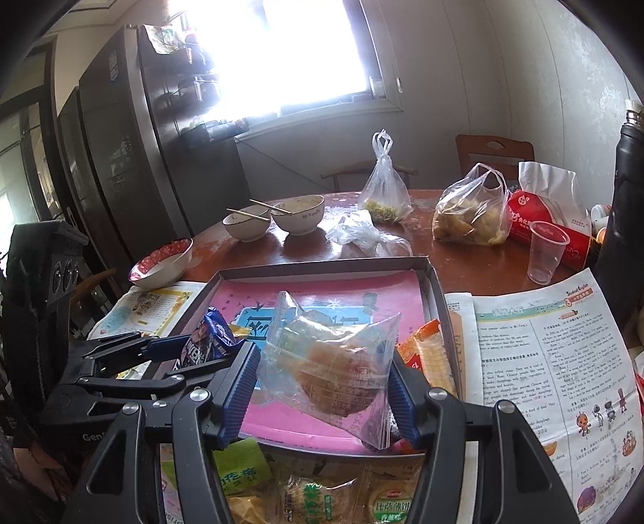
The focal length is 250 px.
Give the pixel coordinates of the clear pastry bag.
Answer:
(328, 363)

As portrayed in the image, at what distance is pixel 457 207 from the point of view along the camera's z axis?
35.2 centimetres

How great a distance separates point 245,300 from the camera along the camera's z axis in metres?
0.334

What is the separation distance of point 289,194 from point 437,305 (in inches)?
50.47

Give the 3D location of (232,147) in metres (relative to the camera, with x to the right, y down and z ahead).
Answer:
(-0.484, -0.738, 1.157)

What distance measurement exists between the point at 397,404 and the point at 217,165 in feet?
4.206

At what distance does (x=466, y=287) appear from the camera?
0.284 meters

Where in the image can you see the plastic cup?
(545, 252)

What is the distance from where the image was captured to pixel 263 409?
0.198 metres

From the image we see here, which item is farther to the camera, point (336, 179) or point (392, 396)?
point (336, 179)

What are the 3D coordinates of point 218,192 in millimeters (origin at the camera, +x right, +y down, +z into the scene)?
(-500, -442, 1095)

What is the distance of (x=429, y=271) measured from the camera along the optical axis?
0.274 m

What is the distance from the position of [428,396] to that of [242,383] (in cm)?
7.1

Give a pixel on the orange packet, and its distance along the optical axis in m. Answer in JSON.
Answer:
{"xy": [426, 355], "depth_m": 0.172}

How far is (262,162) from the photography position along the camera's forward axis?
127.0 centimetres

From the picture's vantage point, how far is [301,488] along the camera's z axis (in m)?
0.120

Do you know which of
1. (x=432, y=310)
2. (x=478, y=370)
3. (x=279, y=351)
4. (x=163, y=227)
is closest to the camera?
(x=279, y=351)

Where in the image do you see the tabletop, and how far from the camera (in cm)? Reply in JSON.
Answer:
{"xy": [475, 266], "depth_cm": 31.2}

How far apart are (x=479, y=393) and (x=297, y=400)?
175mm

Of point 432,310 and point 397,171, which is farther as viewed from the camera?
point 397,171

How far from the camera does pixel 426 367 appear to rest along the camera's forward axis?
163mm
